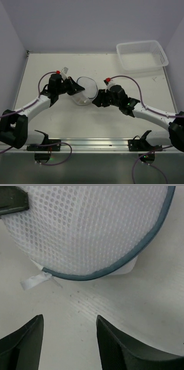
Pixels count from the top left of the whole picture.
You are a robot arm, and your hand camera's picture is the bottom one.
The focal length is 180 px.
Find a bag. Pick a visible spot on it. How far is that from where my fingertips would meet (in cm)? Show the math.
Where the fingertips would meet: at (68, 315), depth ≈ 14.9 cm
Bag: at (89, 223), depth ≈ 14.3 cm
Forward = object depth − fingertip depth = 14.3 − 14.9 = -0.6 cm
Right of the fingertips ≈ 1.7 cm
Down from the fingertips ≈ -7.5 cm
Straight-line distance = √(forward² + right² + down²) = √((-0.6)² + 1.7² + (-7.5)²) = 7.7 cm
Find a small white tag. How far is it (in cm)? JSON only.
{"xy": [34, 279], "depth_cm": 17.8}
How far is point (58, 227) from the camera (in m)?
0.14
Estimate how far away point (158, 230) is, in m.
0.16
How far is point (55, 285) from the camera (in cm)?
31.2
